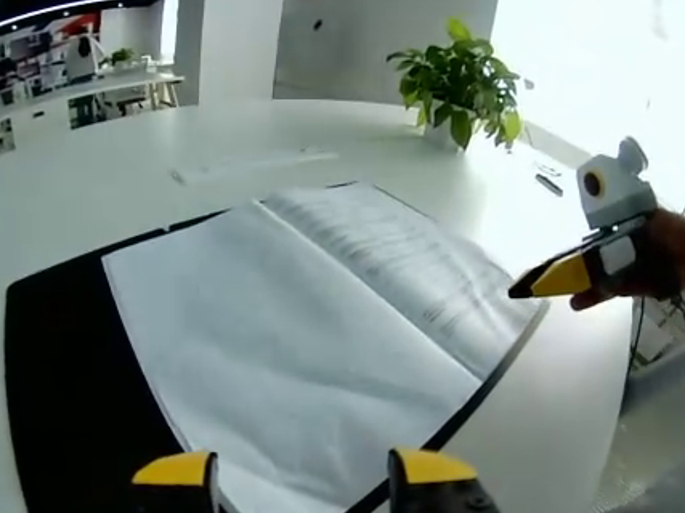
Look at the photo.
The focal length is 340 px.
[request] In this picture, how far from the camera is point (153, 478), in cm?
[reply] 7.1 cm
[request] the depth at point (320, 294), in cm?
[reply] 26.9 cm
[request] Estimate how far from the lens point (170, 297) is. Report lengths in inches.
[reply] 9.6 in
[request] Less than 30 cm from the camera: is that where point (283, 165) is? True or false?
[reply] false
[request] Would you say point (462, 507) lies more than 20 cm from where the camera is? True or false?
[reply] false
